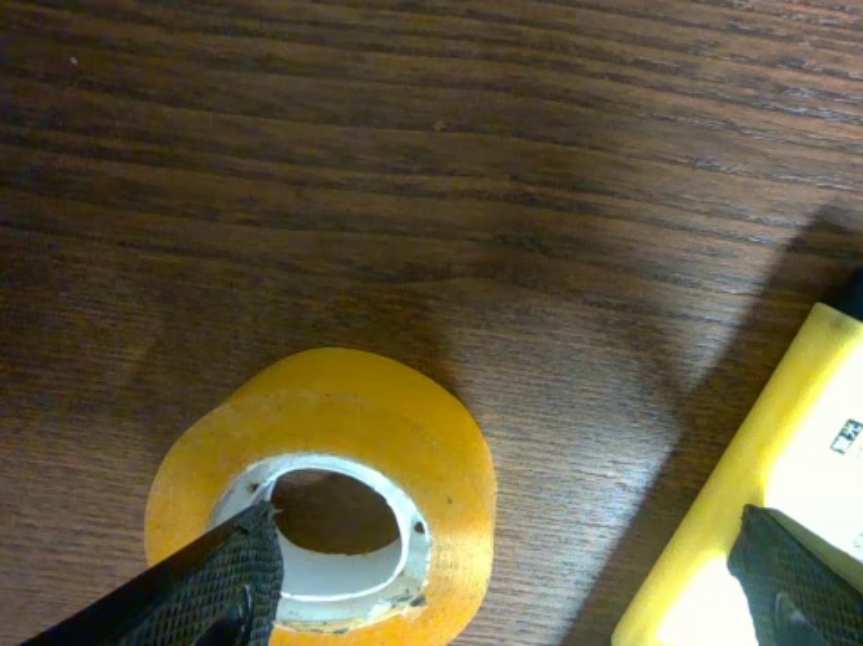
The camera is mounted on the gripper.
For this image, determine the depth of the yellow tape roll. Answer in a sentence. Its depth is about 3.4 inches.
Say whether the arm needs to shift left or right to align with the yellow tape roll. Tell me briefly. Going by the photo, left.
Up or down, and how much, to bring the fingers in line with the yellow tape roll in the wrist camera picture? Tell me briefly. Should be 0.9 inches up.
